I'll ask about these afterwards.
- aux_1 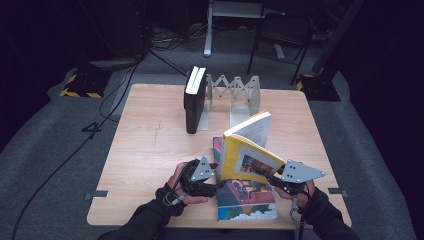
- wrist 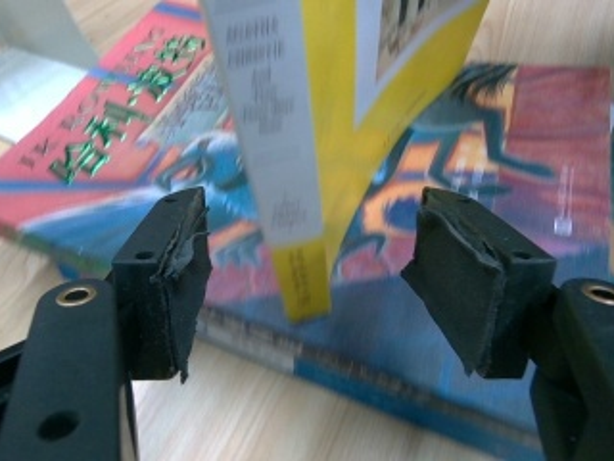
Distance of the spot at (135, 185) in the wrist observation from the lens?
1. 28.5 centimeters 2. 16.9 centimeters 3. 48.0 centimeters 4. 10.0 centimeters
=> 2
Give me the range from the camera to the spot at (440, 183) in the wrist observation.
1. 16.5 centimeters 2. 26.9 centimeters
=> 1
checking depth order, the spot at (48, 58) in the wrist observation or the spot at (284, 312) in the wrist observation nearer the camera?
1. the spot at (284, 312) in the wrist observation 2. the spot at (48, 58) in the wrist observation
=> 1
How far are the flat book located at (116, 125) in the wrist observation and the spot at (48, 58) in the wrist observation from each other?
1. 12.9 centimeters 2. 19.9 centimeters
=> 2
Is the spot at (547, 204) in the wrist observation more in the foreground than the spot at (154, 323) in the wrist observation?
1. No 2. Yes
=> 1
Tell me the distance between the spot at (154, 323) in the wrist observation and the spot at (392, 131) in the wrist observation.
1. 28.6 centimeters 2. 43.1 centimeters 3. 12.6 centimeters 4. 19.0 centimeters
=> 3
